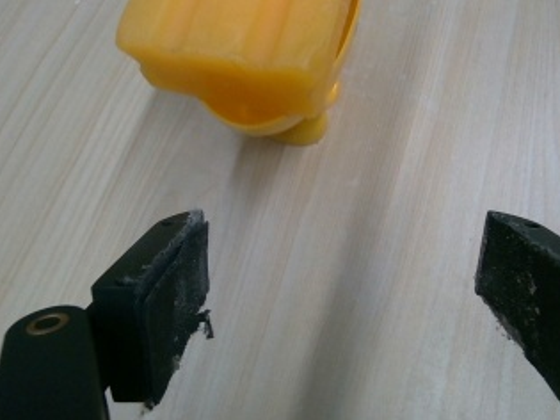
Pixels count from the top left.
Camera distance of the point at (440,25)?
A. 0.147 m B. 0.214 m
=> B
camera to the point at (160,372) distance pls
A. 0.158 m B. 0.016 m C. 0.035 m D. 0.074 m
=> D
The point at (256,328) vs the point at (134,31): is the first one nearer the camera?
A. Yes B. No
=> B
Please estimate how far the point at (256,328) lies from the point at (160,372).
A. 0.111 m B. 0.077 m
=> A
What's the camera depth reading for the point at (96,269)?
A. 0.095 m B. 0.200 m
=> B
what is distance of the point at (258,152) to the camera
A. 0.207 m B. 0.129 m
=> A
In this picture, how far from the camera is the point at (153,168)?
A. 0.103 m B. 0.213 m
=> B
